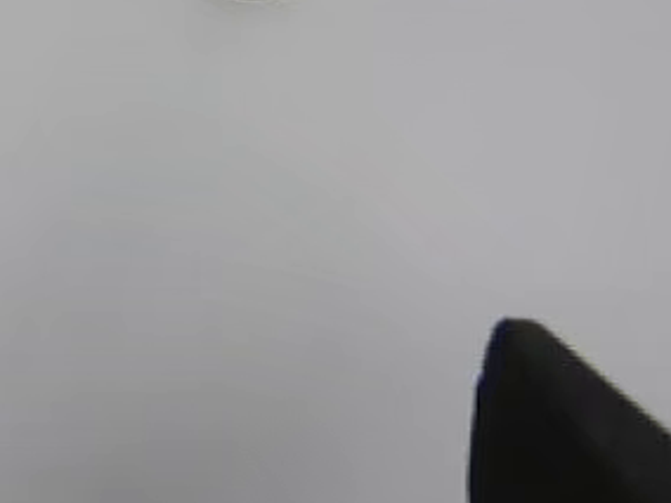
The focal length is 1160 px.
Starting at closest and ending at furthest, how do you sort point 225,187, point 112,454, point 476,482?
point 476,482, point 112,454, point 225,187

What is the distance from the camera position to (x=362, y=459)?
1.173 feet

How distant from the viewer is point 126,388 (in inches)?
14.22

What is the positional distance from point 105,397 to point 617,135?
0.209 metres

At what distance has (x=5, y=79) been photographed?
1.386 ft

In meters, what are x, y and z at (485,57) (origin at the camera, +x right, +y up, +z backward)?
(0.057, 0.075, -0.449)

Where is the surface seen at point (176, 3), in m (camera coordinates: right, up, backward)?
(-0.063, 0.098, -0.452)

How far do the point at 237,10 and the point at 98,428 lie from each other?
0.597ft

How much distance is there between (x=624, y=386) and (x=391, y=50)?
0.503 ft

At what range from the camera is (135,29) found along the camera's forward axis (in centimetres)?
44.2

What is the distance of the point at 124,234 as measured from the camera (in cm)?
39.1

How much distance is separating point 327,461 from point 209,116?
0.451 ft

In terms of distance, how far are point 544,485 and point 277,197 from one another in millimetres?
307

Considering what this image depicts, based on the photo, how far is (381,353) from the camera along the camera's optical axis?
377 mm

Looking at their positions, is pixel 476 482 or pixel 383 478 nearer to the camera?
pixel 476 482

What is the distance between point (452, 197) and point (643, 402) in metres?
0.092

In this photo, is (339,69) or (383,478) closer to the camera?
(383,478)

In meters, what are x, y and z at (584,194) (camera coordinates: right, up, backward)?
(0.087, 0.020, -0.418)

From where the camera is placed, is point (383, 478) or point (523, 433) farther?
point (383, 478)

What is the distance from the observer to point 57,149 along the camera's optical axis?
1.335 feet

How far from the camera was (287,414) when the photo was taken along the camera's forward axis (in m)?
0.362

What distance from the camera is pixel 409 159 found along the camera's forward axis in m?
0.419

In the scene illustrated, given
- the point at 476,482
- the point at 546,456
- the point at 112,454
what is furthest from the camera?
the point at 112,454
